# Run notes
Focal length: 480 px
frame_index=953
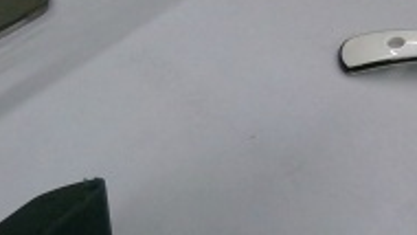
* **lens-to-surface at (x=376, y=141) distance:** 15.4 cm
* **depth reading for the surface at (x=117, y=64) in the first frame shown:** 18.3 cm
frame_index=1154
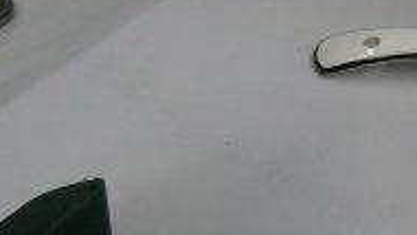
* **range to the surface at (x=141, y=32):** 19.2 cm
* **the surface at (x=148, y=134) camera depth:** 15.9 cm
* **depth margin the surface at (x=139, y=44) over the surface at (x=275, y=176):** 4.1 cm
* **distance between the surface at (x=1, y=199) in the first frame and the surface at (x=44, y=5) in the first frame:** 8.4 cm
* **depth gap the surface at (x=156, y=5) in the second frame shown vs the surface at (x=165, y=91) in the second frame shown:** 3.0 cm
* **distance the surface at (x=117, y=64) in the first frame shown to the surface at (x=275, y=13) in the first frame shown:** 6.5 cm
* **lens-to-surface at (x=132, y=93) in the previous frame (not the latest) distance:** 17.3 cm
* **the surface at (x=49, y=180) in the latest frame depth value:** 14.9 cm
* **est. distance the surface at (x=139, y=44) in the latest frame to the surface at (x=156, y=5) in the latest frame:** 2.4 cm
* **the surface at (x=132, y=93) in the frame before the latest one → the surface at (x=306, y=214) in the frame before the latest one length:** 7.4 cm
